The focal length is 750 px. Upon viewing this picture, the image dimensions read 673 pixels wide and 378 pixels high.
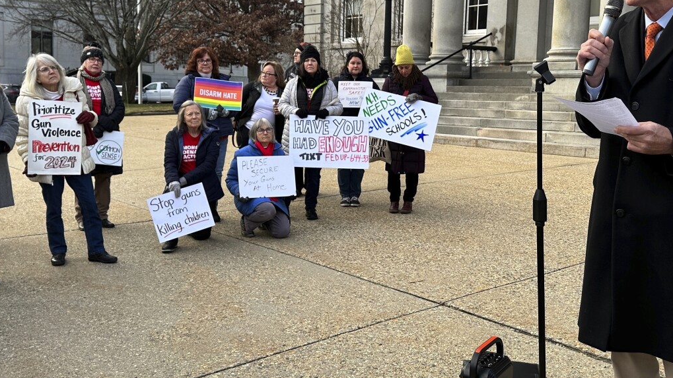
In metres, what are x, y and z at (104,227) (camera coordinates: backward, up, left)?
(-7.98, -0.41, 2.49)

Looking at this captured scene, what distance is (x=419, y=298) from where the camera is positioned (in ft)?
18.0

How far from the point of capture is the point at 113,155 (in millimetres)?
7924

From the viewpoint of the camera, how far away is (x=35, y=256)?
22.1 feet

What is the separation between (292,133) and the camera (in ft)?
28.4

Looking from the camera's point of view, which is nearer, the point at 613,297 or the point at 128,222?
the point at 613,297

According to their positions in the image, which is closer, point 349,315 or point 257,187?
point 349,315

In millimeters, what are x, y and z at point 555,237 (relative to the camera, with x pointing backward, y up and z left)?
(-7466, -481, -2177)

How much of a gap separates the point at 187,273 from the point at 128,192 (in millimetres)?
4384

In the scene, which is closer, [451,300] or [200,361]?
[200,361]

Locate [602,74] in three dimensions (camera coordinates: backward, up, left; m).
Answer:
(-2.70, 0.41, -0.95)

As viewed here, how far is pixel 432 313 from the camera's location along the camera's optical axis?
5.14 metres

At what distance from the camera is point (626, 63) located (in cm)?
270

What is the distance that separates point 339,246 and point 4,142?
3.10m

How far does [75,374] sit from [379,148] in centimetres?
552

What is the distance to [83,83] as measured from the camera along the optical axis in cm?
767

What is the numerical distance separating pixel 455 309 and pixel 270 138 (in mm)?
3389

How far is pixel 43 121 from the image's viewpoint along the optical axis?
21.3 ft

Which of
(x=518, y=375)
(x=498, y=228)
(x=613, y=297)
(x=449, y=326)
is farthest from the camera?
(x=498, y=228)

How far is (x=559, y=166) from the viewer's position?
507 inches

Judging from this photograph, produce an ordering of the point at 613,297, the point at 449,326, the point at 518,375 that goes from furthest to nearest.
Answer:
1. the point at 449,326
2. the point at 518,375
3. the point at 613,297

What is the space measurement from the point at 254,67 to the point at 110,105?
3355 centimetres

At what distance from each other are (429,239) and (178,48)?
35.7 metres
